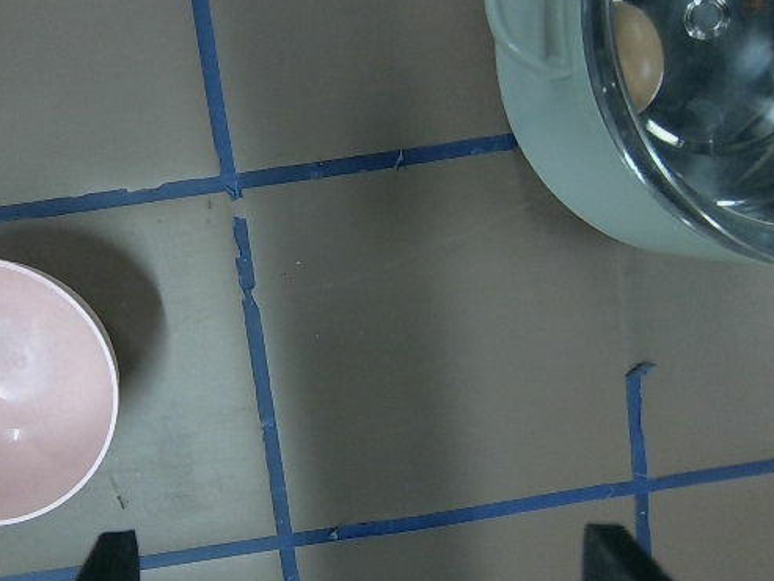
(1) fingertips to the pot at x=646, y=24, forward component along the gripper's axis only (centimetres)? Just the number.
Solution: 22
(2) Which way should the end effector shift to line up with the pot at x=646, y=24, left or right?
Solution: right
